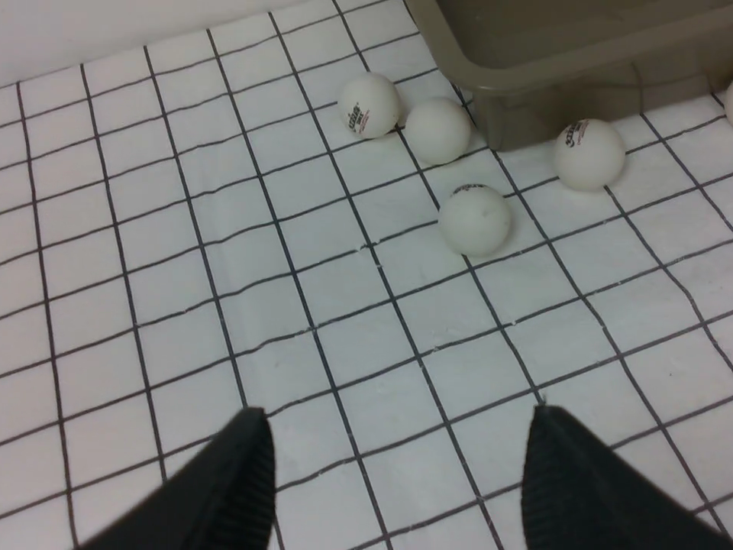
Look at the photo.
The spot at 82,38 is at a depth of fifty-one centimetres.
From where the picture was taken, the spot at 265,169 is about forty-five centimetres away.
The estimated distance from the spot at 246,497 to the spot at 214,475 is one centimetre.
